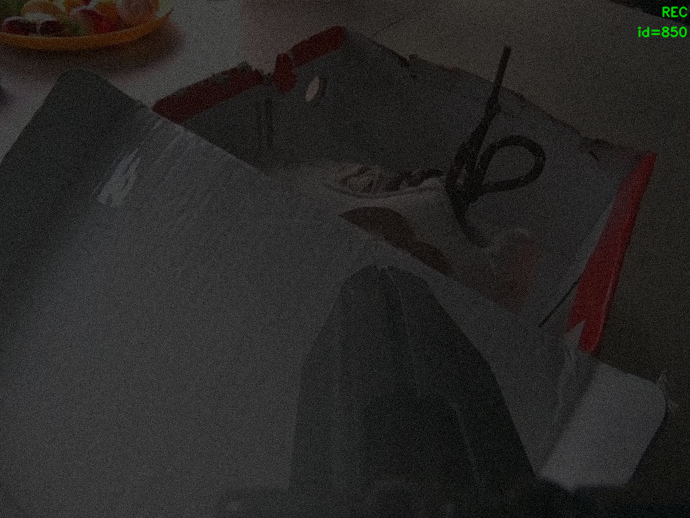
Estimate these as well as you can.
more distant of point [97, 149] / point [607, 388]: point [97, 149]
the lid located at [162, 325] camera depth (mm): 116
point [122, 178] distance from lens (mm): 132
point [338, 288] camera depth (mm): 110
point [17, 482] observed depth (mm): 112
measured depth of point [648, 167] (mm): 161
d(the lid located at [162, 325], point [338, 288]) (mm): 50
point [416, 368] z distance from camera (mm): 63
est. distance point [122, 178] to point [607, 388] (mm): 143
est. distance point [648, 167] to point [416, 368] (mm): 152
